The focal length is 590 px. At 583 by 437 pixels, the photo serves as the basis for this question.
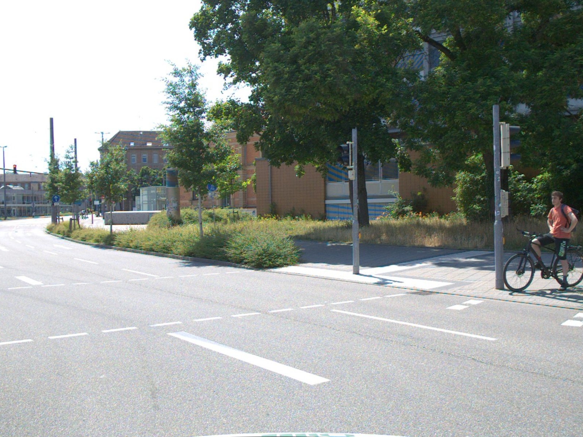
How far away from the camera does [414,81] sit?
20462 millimetres

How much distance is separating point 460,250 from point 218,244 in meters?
7.80

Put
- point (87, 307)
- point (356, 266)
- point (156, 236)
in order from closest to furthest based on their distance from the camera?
1. point (87, 307)
2. point (356, 266)
3. point (156, 236)

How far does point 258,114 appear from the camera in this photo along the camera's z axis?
2786 centimetres

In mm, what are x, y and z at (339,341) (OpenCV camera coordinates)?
(593, 1441, 7289)

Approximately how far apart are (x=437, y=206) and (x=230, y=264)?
21.3m

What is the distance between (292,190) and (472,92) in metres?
24.5

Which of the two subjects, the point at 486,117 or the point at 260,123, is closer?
the point at 486,117

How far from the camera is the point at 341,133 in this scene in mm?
22485

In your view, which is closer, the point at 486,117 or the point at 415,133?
the point at 486,117

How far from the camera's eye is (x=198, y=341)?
7348 mm

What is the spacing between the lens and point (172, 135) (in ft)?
67.5

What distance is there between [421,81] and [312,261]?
8.22 meters

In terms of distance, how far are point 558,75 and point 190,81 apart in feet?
41.7

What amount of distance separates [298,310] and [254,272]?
6619 millimetres

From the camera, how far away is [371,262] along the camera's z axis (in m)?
17.2

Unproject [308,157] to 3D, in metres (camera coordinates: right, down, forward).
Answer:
(0.79, -2.70, 27.16)

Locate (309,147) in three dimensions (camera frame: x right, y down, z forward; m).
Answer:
(0.82, -3.16, 27.46)

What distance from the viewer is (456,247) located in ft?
65.1

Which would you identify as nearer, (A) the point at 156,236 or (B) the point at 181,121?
(B) the point at 181,121

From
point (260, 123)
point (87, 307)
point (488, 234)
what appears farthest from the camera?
point (260, 123)

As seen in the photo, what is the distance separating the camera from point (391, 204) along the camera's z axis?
124ft

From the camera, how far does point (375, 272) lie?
593 inches
